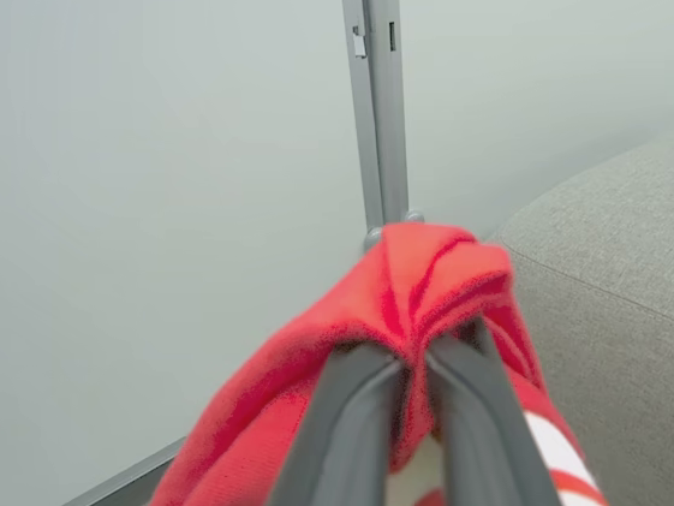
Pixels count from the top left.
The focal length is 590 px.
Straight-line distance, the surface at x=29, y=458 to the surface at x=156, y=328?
17.5 cm

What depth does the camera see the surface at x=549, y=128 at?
96.0 cm

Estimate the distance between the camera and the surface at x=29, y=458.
62.0 cm

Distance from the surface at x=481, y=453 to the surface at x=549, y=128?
98.8 cm

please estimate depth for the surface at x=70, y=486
65.7 cm

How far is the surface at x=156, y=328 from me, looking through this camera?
65.9 cm

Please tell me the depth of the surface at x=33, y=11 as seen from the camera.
49.4 cm

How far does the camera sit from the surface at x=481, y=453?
6.5 cm

